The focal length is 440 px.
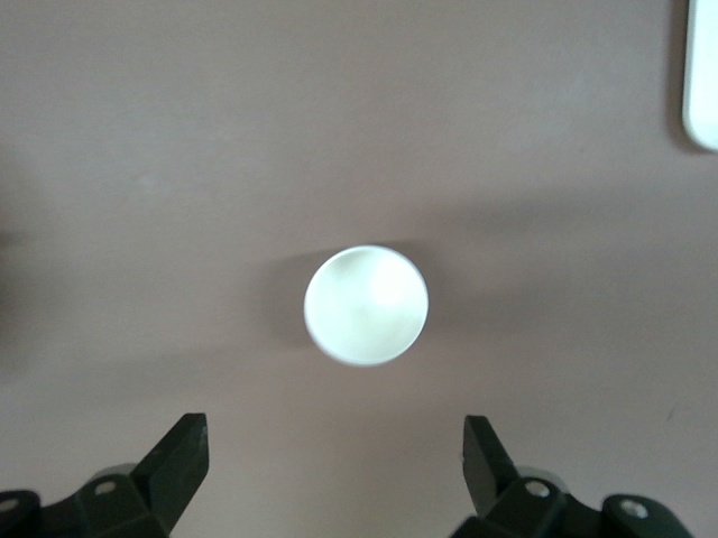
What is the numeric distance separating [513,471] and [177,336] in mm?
309

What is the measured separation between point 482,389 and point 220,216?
0.869 ft

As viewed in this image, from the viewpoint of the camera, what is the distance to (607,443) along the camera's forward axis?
15.73 inches

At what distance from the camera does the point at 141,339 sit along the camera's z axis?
0.36 meters

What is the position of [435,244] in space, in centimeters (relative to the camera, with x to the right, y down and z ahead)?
(5.9, -2.4, 35.3)

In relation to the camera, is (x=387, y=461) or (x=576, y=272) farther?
(x=387, y=461)

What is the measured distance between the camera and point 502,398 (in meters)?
0.38

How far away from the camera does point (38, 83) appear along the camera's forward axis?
31.3 centimetres

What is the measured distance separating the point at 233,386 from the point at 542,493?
1.020 ft

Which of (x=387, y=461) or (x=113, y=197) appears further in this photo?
(x=387, y=461)

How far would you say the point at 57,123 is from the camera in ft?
1.05

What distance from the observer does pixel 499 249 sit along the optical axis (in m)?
0.36

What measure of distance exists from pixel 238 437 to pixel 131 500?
0.30 metres

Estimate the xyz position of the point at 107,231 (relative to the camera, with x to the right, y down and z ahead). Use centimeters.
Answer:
(-19.9, -3.3, 33.7)

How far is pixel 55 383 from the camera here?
1.182 feet

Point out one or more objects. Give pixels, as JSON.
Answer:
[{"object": "cup", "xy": [366, 306]}]

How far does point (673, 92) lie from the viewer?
1.108 ft
